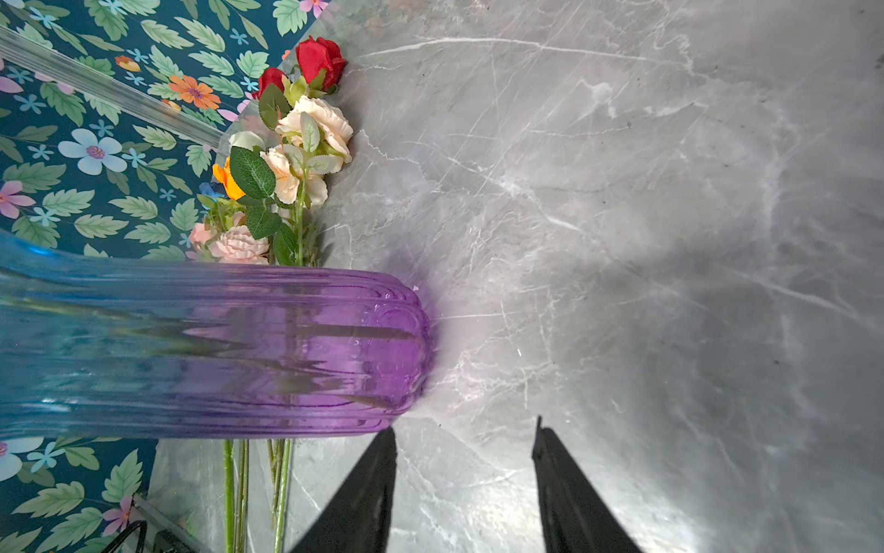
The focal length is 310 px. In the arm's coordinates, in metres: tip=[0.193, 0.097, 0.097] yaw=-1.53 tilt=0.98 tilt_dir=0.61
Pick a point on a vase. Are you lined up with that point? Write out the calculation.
Vase: at (145, 348)
Where the gripper would land if lowered straight down: (564, 414)
Offset right in the image ≈ -0.153 m
Offset up in the image ≈ 0.031 m
Image right, in the arm's axes = (cos(yaw), sin(yaw)) = (cos(-1.53), sin(-1.53)) = (0.041, -0.999)
Image up, in the arm's axes = (-sin(yaw), cos(yaw)) = (0.999, 0.041)
Move = offset right * image right + offset up * image up = -0.153 * (0.041, -0.999) + 0.031 * (0.999, 0.041) = (0.025, 0.154) m
Goal = tip + move = (0.193, 0.097) + (0.025, 0.154) = (0.218, 0.251) m
Length of the move = sqrt(0.025^2 + 0.154^2) = 0.156 m
Lined up (within 0.02 m)? 0.156 >= 0.02, so no
